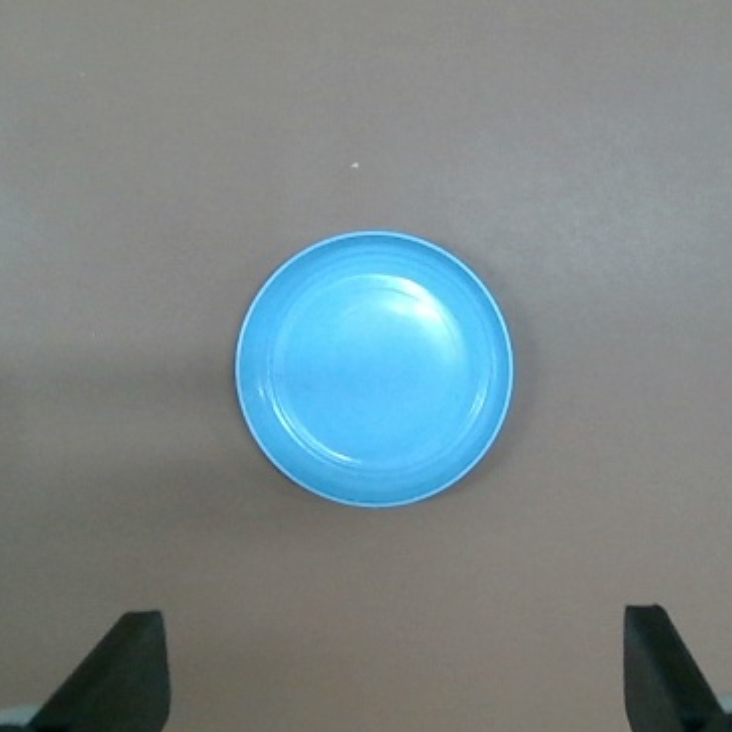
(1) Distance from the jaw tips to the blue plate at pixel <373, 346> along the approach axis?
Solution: About 410 millimetres.
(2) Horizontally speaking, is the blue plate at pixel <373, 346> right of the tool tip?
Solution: no
